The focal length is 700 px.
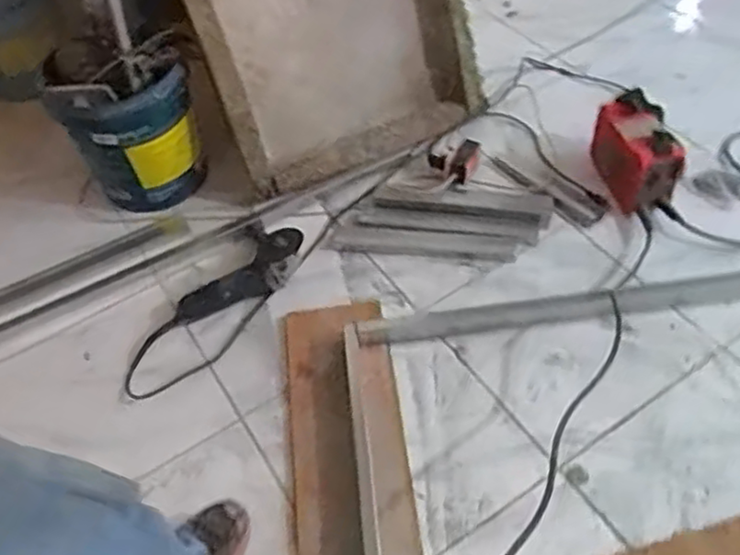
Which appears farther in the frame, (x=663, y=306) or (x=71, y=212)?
(x=71, y=212)

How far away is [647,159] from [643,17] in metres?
1.007

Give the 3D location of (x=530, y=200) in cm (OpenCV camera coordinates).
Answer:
(40.3, -19.2, 175.1)

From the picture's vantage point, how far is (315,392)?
1433mm

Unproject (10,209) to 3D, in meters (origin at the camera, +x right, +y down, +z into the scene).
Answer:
(-1.038, -0.198, 2.020)

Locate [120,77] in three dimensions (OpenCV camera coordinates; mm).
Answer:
(-602, -483, 1691)

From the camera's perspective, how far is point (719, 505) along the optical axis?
122.3cm

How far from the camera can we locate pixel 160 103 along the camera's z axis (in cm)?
167.0

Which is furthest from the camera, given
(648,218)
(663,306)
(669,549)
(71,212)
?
(71,212)

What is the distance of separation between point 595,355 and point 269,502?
0.717m

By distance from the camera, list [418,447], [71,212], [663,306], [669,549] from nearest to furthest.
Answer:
[669,549] < [418,447] < [663,306] < [71,212]

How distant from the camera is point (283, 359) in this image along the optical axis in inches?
59.31

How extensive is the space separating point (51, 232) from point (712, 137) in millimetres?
2065

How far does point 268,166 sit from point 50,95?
1.774 ft

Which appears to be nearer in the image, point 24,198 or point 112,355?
point 112,355

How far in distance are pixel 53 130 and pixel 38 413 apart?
101.7cm

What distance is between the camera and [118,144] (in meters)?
1.682

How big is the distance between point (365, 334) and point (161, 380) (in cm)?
45.4

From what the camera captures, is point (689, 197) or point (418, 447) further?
point (689, 197)

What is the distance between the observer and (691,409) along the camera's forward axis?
53.25 inches

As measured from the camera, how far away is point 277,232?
1.727 m

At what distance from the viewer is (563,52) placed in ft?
7.510

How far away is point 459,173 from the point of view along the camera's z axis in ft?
5.883
